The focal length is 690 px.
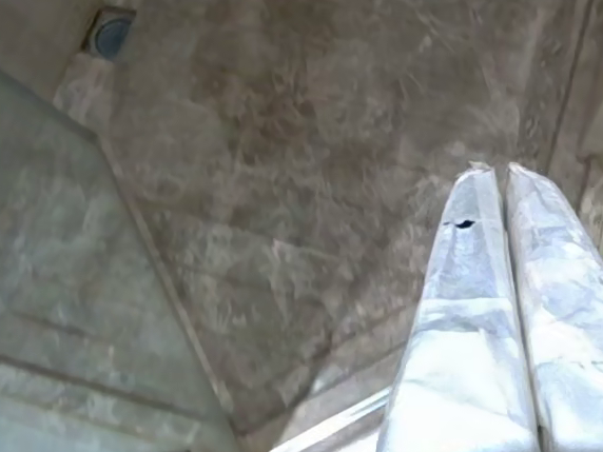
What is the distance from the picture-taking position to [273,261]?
3.219 feet

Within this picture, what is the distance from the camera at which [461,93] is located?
0.986m

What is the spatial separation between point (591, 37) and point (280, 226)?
538 millimetres

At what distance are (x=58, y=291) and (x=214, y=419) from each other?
0.304 metres

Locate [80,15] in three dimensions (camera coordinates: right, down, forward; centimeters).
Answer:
(-33.1, -32.6, 114.0)

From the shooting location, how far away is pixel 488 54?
99.2 cm

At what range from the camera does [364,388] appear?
0.898 m

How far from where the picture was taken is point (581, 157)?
922 mm

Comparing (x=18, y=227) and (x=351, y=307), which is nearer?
(x=351, y=307)

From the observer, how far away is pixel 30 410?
98.6 cm

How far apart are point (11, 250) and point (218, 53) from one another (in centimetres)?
41.2

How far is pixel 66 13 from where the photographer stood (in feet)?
3.652

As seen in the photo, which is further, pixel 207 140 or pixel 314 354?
pixel 207 140

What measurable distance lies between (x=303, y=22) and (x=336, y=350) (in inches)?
19.79

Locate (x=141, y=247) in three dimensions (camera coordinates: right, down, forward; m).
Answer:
(-0.218, 0.030, 1.033)

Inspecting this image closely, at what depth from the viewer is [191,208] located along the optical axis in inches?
40.65

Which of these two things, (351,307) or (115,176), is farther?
(115,176)

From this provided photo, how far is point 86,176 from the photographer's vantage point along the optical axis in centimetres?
108.1

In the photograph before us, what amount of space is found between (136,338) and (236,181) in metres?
0.255

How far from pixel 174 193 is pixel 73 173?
15.8cm

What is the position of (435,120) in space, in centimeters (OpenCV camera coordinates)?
(19.6, -15.4, 98.3)
